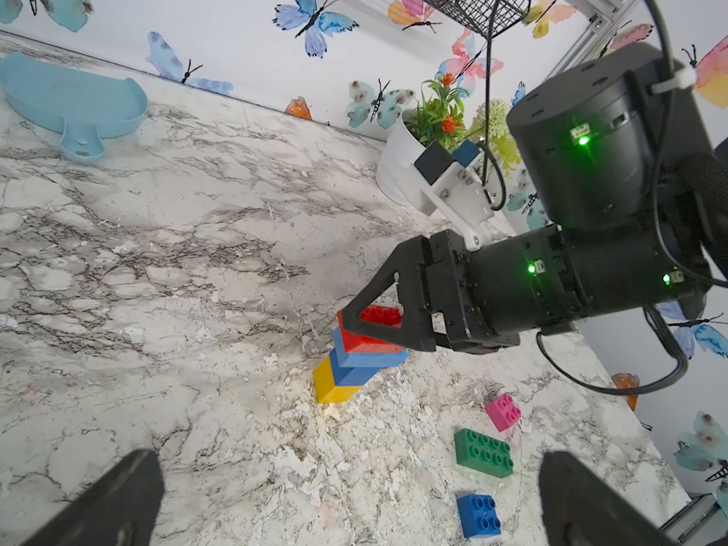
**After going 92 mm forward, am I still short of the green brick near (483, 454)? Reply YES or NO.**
YES.

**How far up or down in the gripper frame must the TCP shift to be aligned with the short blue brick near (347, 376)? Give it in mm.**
Shift 160 mm down.

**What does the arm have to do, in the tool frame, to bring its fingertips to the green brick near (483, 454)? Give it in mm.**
Shift 149 mm to the right, 294 mm down and 221 mm forward.

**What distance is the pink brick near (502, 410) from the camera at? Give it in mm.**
The depth is 478 mm.

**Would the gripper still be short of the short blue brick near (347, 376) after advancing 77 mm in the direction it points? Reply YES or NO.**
YES.

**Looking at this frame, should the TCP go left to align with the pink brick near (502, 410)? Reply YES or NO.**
NO.

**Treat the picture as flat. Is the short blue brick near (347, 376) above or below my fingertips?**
The short blue brick near (347, 376) appears above the fingertips in the picture.

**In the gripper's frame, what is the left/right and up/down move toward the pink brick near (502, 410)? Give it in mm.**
To center the pink brick near (502, 410) on the tool axis, the gripper moves 191 mm to the right and 297 mm down.

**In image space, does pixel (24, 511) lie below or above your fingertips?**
Pixel (24, 511) appears below the fingertips in the camera image.

